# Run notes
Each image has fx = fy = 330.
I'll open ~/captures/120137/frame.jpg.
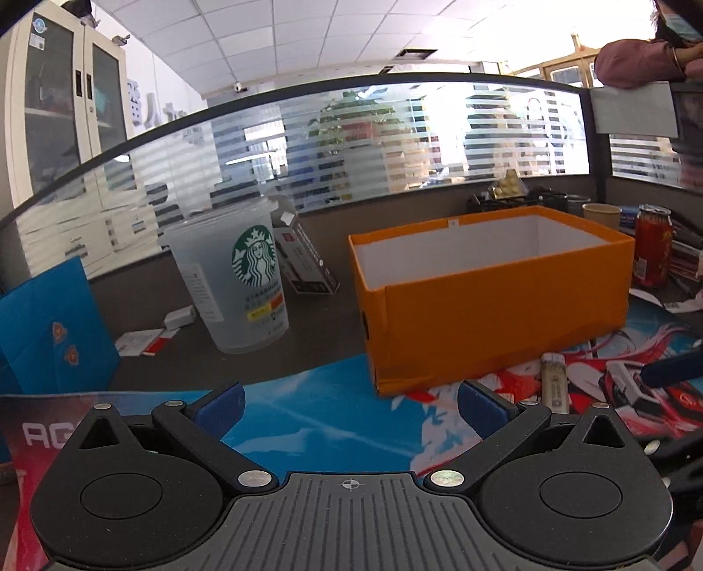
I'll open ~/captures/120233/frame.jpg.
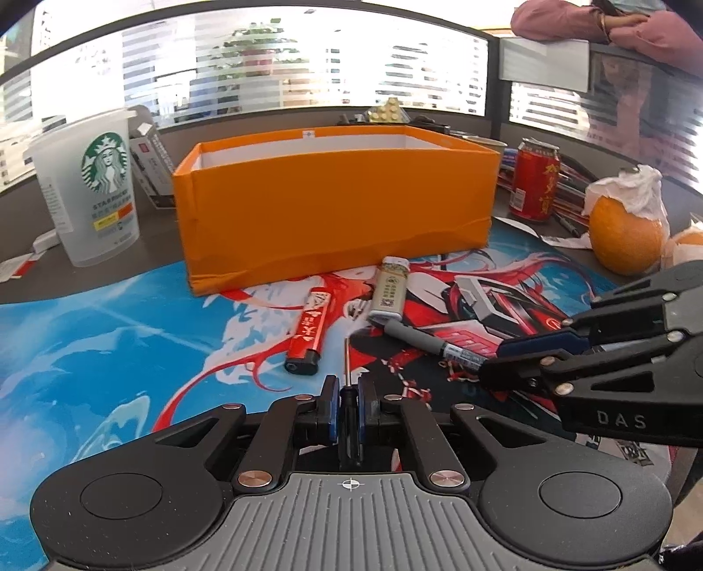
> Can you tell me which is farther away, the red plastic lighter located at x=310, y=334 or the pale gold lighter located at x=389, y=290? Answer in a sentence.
As for the red plastic lighter located at x=310, y=334 and the pale gold lighter located at x=389, y=290, the farther away is the pale gold lighter.
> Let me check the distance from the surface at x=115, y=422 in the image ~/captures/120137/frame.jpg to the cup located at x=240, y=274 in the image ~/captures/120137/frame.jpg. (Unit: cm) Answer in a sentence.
Going straight from the surface at x=115, y=422 in the image ~/captures/120137/frame.jpg to the cup located at x=240, y=274 in the image ~/captures/120137/frame.jpg covers 30.9 cm.
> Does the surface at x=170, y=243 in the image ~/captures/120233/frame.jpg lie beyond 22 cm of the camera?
yes
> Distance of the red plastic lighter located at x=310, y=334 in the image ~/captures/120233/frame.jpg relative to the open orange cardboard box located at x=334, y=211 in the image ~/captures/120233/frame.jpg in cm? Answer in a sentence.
The distance of the open orange cardboard box located at x=334, y=211 in the image ~/captures/120233/frame.jpg from the red plastic lighter located at x=310, y=334 in the image ~/captures/120233/frame.jpg is about 10.3 cm.
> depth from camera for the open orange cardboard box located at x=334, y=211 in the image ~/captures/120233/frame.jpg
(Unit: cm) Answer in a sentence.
The camera is separated from the open orange cardboard box located at x=334, y=211 in the image ~/captures/120233/frame.jpg by 24.9 cm.
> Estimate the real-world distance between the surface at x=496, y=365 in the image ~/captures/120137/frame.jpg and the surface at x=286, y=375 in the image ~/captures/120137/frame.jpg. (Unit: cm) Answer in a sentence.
From the surface at x=496, y=365 in the image ~/captures/120137/frame.jpg to the surface at x=286, y=375 in the image ~/captures/120137/frame.jpg it is 21.7 cm.
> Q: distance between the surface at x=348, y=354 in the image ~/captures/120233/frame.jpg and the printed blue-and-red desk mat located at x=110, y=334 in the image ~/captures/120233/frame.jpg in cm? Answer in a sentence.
The distance separating the surface at x=348, y=354 in the image ~/captures/120233/frame.jpg and the printed blue-and-red desk mat located at x=110, y=334 in the image ~/captures/120233/frame.jpg is roughly 19.4 cm.
